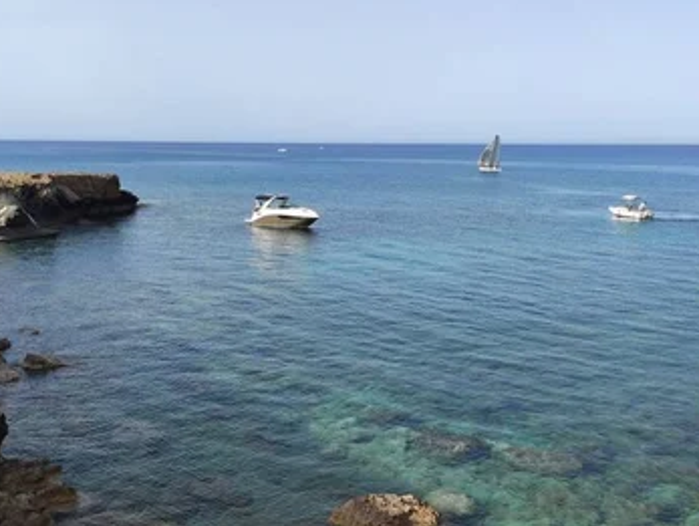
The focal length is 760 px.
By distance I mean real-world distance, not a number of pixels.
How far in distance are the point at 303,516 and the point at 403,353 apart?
15.8 m

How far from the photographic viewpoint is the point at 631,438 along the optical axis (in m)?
26.9

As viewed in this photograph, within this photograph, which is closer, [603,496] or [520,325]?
[603,496]

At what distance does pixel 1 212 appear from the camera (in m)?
69.5

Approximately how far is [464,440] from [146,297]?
27.5 meters

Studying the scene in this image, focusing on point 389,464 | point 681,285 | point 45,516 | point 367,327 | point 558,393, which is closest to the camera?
point 45,516

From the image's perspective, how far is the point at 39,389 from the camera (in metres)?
29.8

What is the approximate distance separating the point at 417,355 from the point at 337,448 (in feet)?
35.7

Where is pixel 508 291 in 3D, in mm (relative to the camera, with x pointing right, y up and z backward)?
(10355, -1874, -50331)

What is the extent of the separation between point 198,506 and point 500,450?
1021 cm

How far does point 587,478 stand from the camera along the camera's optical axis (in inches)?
932

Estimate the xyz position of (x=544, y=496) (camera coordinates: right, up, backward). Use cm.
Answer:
(568, -683, -2244)

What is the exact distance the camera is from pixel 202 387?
30.4 meters

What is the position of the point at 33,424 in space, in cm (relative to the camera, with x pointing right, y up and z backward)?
(-1119, -571, -2645)

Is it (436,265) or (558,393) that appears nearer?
(558,393)

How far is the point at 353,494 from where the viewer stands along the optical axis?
22131 millimetres

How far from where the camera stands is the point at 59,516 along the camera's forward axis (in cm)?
2024

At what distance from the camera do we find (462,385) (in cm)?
3150

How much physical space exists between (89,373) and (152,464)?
31.8 feet

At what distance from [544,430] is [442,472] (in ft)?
17.6

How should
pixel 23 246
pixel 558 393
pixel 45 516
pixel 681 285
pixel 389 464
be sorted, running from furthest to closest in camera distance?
pixel 23 246, pixel 681 285, pixel 558 393, pixel 389 464, pixel 45 516

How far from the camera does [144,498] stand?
2146 centimetres

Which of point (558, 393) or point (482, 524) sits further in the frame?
point (558, 393)
